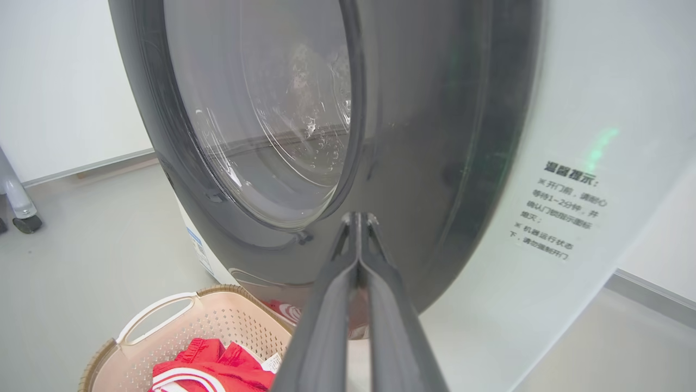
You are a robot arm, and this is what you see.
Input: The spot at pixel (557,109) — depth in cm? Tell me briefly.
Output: Looks like 11 cm.
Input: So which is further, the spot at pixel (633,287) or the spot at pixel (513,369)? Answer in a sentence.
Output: The spot at pixel (633,287) is further away.
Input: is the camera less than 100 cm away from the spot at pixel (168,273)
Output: Yep.
